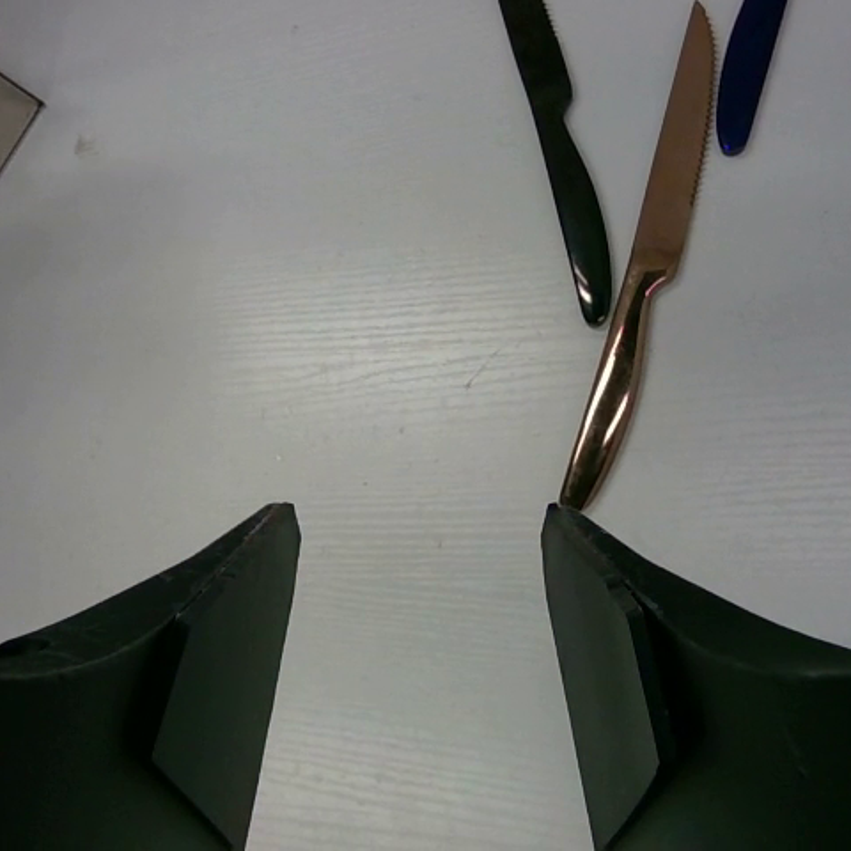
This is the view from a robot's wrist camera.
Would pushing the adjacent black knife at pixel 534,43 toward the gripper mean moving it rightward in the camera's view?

no

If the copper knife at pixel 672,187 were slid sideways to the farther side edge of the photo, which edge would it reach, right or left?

left

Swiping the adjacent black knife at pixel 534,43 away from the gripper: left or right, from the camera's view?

right

